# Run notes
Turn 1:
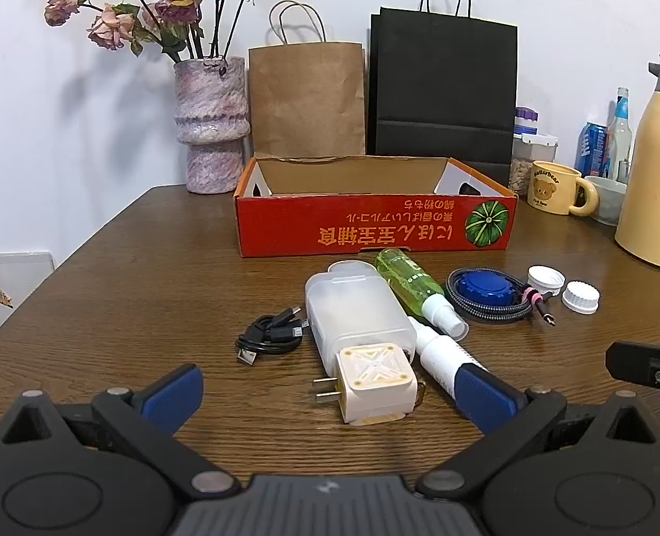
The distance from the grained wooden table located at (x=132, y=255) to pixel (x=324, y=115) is 40 cm.
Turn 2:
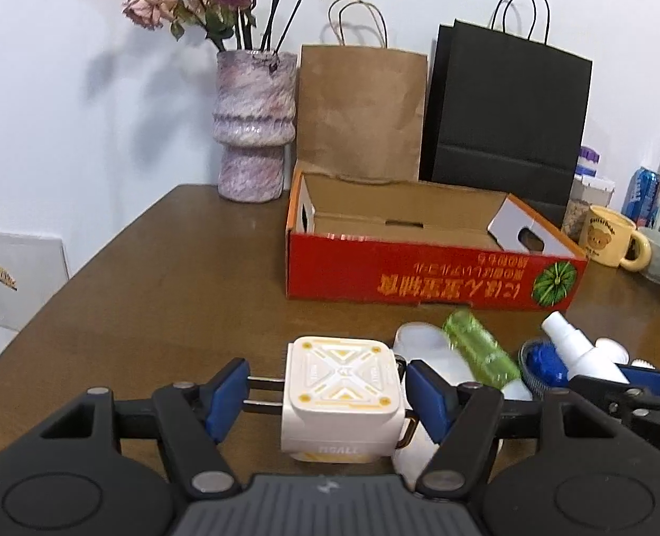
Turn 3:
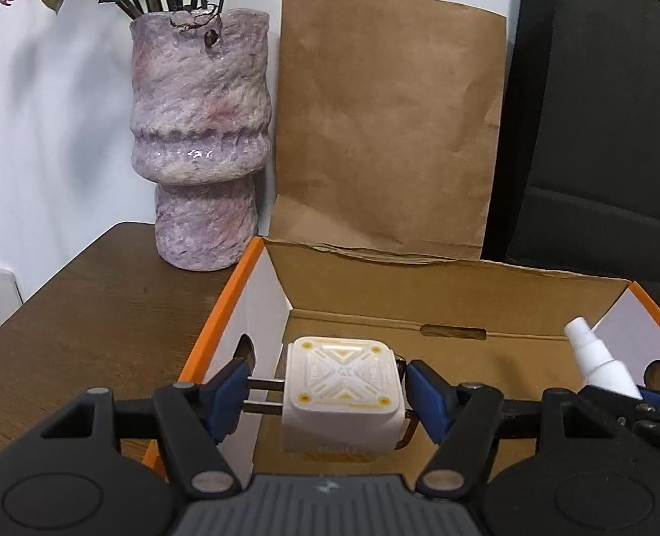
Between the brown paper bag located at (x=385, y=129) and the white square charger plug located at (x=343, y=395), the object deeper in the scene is the brown paper bag.
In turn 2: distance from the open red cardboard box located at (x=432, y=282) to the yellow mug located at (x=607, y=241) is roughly 40 cm
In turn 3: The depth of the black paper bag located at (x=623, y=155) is 25 cm.
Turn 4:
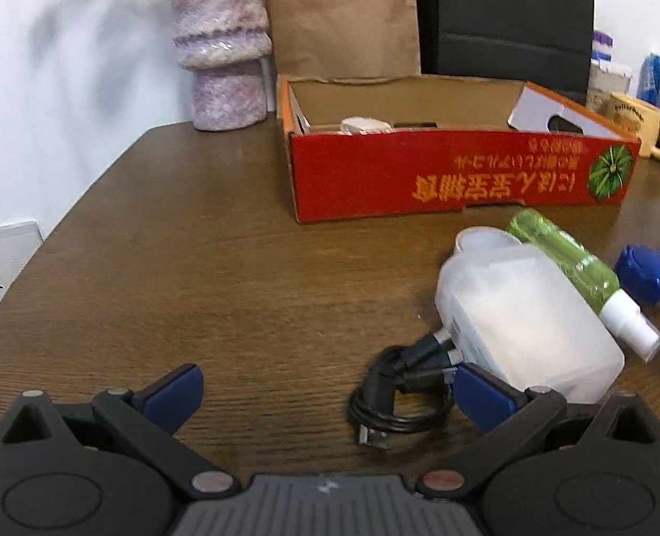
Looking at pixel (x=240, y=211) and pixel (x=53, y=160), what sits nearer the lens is pixel (x=240, y=211).
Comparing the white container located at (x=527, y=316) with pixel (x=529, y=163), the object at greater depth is pixel (x=529, y=163).
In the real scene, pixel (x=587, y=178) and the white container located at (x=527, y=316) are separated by 22 cm, point to point.
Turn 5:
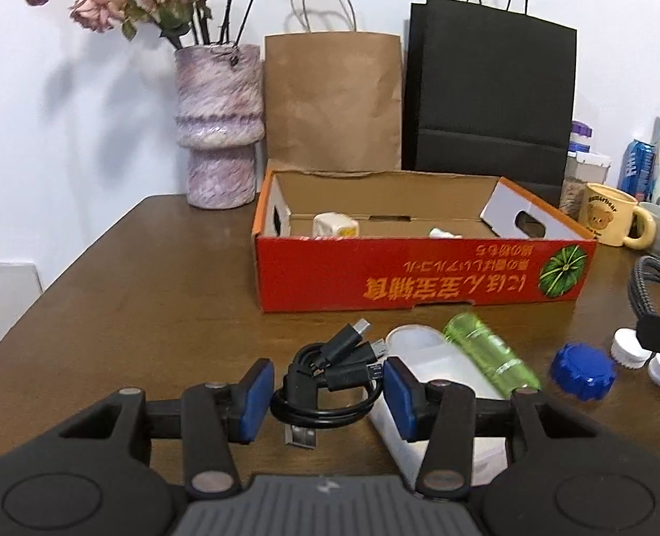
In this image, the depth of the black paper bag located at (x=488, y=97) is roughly 50 cm.
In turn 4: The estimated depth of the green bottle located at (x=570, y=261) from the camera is 20 cm.
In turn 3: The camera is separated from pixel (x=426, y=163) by 32 cm.
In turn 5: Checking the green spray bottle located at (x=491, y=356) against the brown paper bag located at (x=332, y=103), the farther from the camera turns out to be the brown paper bag.
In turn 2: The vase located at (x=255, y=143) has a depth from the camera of 56 cm.
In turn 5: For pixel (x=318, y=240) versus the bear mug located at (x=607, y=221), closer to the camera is pixel (x=318, y=240).
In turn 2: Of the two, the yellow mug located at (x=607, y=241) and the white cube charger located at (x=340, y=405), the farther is the yellow mug.
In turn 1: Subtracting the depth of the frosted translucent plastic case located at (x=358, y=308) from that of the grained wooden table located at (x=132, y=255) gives 17 cm.
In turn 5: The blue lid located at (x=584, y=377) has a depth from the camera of 23 cm.
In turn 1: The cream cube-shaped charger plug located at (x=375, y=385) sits 21 cm from the camera.
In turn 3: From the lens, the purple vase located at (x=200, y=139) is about 29 cm away.
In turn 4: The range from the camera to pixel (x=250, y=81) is 48 cm.
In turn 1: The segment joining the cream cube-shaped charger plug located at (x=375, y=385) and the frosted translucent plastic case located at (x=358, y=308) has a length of 7 cm.
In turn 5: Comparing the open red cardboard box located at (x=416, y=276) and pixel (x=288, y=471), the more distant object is the open red cardboard box located at (x=416, y=276).
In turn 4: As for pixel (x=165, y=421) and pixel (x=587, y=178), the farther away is pixel (x=587, y=178).
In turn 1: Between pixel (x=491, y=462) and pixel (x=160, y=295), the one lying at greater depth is pixel (x=160, y=295).
